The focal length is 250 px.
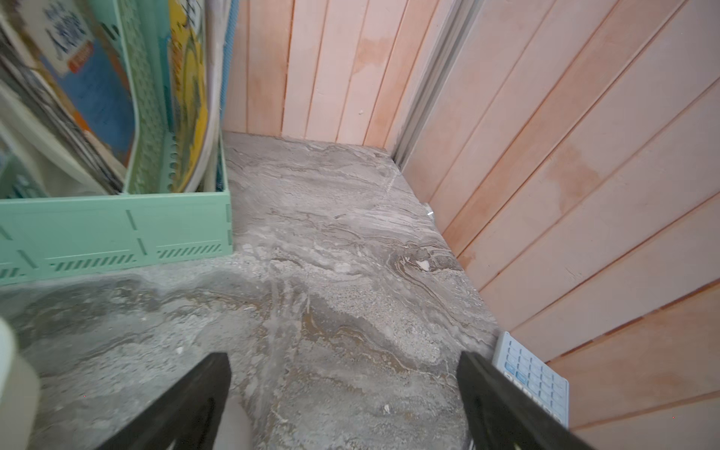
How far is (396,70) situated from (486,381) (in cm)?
54.1

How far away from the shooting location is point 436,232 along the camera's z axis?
1.466 ft

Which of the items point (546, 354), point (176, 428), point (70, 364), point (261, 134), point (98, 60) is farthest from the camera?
point (261, 134)

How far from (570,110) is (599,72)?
4.2cm

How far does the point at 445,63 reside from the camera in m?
0.490

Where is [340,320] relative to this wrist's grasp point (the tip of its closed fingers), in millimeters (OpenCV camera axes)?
(-12, 54, 196)

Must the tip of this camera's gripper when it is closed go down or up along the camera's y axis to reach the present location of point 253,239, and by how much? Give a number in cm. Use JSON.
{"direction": "up", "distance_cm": 2.9}

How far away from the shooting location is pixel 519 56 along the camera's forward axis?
0.379 m

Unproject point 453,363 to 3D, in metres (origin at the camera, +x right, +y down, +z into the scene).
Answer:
(0.126, 0.154, 0.293)

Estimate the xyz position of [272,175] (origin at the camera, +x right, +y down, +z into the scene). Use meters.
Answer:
(-0.127, -0.074, 0.432)

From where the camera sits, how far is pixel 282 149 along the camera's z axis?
19.38 inches

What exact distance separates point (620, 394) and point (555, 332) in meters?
0.075

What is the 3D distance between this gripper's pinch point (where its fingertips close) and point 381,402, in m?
0.191

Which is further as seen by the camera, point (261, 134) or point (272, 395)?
point (261, 134)

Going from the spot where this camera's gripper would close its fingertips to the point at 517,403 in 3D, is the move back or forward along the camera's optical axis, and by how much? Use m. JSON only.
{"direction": "back", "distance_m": 0.022}

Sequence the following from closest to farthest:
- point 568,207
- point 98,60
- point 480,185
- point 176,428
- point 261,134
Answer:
point 176,428, point 98,60, point 568,207, point 480,185, point 261,134

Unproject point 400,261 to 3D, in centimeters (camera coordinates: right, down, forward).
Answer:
(8.2, 5.5, 37.7)

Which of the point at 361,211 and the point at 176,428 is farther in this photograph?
the point at 361,211

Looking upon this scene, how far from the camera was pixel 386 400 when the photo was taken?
0.248 meters

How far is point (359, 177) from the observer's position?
1.634 feet

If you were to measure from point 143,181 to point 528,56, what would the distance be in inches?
20.79

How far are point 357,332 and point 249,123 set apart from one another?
0.409 meters

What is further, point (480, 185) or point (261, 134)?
point (261, 134)

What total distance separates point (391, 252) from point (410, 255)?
1.26 inches

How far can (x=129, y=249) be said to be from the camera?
24.7cm

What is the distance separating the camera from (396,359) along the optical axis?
27.8 cm

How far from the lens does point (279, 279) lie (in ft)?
0.998
